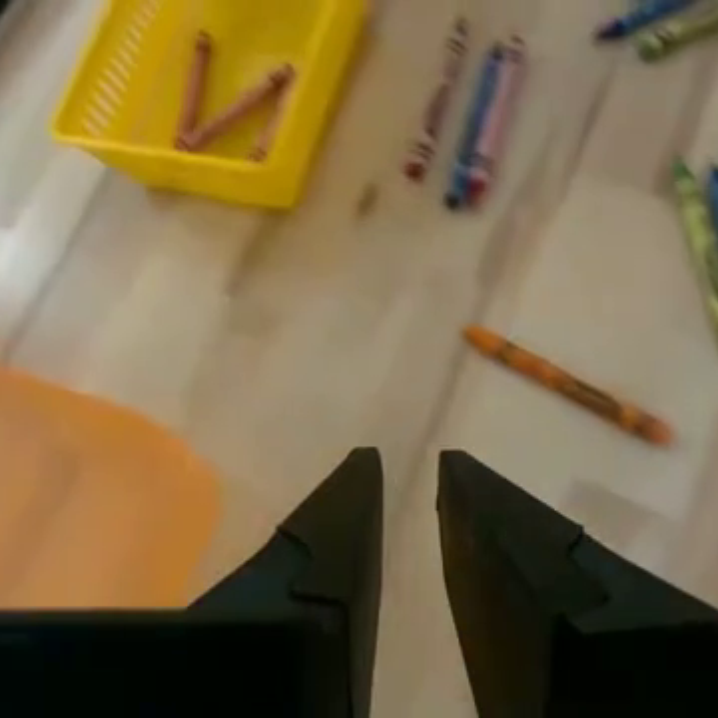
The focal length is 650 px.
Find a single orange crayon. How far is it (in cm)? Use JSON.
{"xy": [567, 385], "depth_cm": 26.0}
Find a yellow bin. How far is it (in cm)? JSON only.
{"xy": [214, 88], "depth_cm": 34.3}
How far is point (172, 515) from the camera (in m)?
0.282
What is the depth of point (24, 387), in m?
0.316
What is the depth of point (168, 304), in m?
0.314
